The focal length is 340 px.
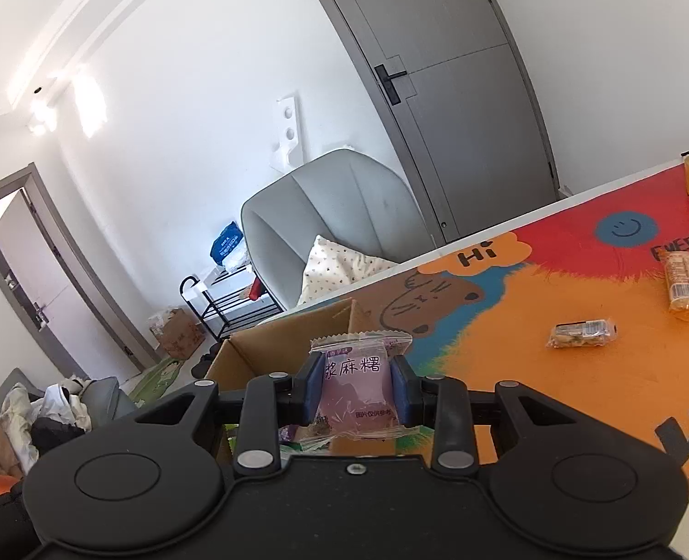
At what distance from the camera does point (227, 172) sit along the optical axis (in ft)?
6.283

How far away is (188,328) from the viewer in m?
2.433

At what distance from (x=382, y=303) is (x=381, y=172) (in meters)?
0.538

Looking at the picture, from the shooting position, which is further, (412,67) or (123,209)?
(123,209)

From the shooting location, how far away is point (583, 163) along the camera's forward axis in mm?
1308

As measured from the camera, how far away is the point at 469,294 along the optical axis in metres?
0.393

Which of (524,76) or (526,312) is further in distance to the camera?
(524,76)

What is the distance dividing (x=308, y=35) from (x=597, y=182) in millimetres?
1637

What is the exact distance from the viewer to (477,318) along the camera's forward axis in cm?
35.5

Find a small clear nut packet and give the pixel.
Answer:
(581, 334)

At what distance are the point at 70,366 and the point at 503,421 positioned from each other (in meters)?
3.521

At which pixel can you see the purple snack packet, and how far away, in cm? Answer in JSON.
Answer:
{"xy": [357, 384], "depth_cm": 12.7}

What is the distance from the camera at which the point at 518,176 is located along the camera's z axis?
174.9cm

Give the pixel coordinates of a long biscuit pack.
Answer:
(686, 286)

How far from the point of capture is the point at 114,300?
2.330 metres

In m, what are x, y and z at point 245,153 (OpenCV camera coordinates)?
(-0.585, -0.736, 1.848)

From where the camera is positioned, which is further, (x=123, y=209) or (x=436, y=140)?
(x=123, y=209)

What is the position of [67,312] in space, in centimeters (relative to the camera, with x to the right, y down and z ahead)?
(-246.8, 28.9, 228.9)

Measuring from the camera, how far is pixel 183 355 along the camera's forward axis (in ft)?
7.725

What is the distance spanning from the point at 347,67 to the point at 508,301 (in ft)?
5.493
